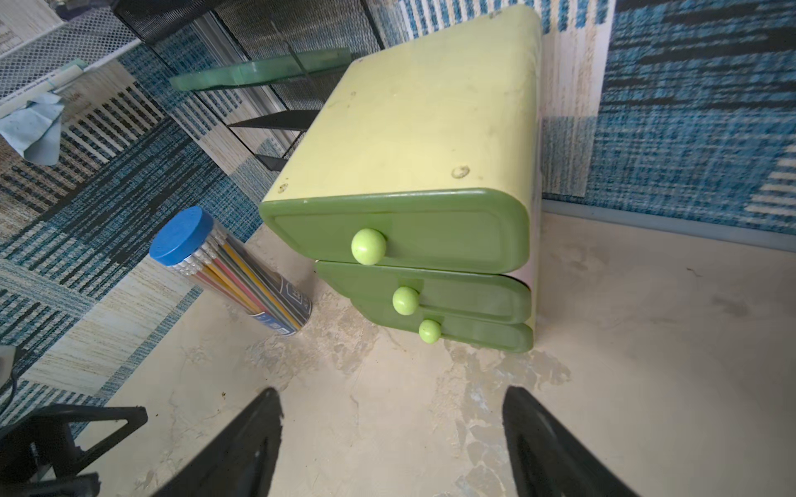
Operator: Distance of the top knob from the lens in millimeters? A rough figure will do.
Robot: 182 mm.
Operator: What left-right shift would put the TCP in line with the top knob in millimeters? A rough figure will do.
Robot: Left: 18 mm.
Operator: Along the gripper frame's vertical axis, how far is the top knob from where the gripper points in millimeters? A rough figure will do.
Robot: Up: 7 mm.
